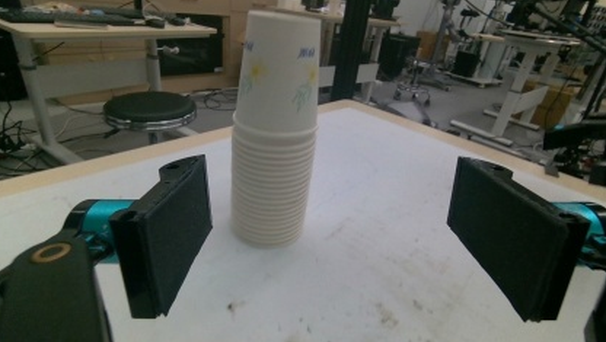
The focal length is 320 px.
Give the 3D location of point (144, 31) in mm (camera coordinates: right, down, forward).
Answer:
(-635, -561, 1256)

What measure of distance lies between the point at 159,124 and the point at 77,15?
2.217 ft

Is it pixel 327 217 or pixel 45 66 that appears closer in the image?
pixel 327 217

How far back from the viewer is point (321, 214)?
341 mm

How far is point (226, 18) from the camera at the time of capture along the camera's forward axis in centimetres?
257.0

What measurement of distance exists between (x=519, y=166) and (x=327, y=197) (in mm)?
390

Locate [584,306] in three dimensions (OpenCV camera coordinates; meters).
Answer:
(0.243, 0.117, 0.273)

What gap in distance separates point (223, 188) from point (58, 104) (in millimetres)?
2339

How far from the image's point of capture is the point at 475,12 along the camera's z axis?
14.021 ft

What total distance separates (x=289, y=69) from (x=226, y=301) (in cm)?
17.6

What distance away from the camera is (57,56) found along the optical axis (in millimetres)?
1646

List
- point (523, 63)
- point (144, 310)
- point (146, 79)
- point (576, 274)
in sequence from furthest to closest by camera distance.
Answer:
point (523, 63)
point (146, 79)
point (576, 274)
point (144, 310)

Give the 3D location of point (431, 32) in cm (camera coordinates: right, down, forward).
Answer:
(189.5, -203.8, 463.4)

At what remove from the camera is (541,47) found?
1311 millimetres

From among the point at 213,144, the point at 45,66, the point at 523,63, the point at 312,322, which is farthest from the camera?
the point at 523,63

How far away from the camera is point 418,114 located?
2017mm

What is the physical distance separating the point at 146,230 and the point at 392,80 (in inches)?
164.46

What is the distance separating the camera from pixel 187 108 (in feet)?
3.771

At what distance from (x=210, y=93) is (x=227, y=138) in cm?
236.1

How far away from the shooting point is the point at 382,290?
261mm

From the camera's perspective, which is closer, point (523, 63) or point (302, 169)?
point (302, 169)

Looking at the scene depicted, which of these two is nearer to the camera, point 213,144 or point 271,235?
point 271,235

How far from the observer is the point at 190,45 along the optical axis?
2.484 meters
